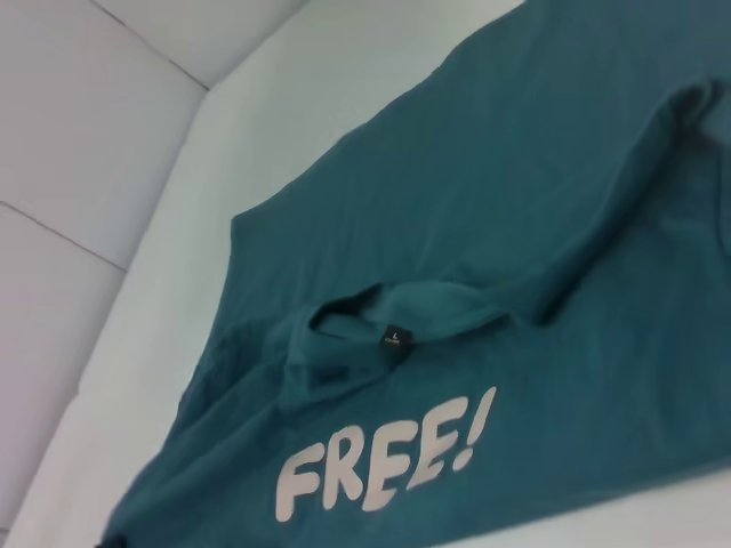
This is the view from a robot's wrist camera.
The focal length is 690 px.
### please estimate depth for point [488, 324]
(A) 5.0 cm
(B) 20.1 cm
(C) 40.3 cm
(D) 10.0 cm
C

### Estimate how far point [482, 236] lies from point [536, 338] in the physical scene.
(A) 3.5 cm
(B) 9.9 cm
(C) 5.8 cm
B

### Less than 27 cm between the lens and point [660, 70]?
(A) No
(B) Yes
A

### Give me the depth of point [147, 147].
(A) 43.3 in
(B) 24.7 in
A

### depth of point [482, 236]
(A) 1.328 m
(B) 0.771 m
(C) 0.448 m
C

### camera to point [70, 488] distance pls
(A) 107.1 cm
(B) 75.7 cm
B

